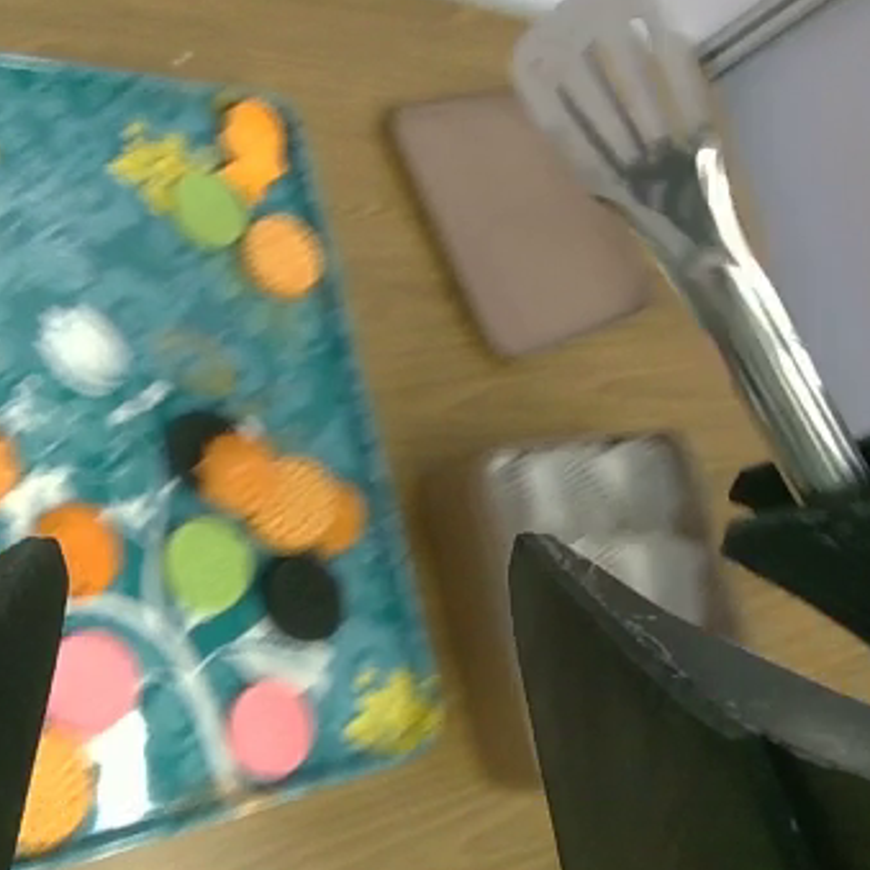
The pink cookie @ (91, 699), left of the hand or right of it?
Left.
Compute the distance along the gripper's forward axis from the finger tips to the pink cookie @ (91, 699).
Approximately 107 millimeters.
